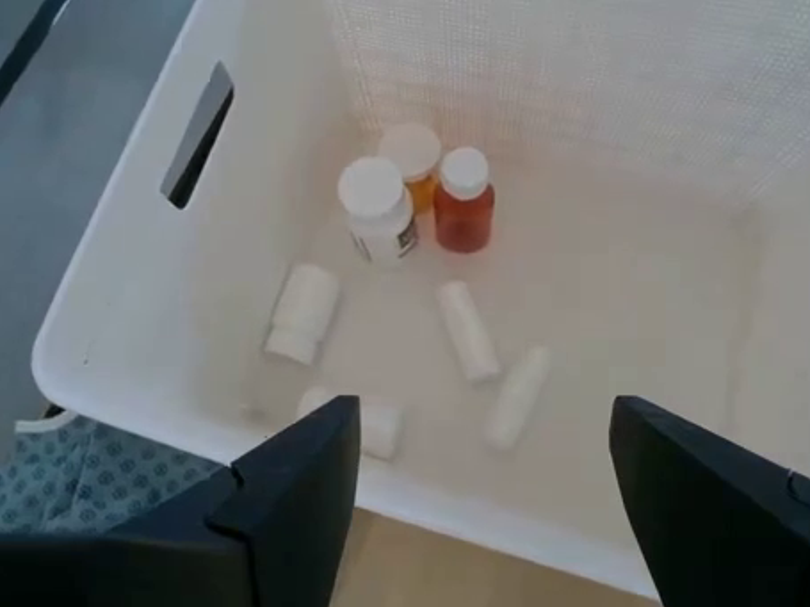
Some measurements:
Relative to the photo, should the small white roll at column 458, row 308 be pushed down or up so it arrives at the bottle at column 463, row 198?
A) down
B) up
B) up
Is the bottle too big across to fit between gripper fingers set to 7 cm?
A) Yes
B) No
B) No
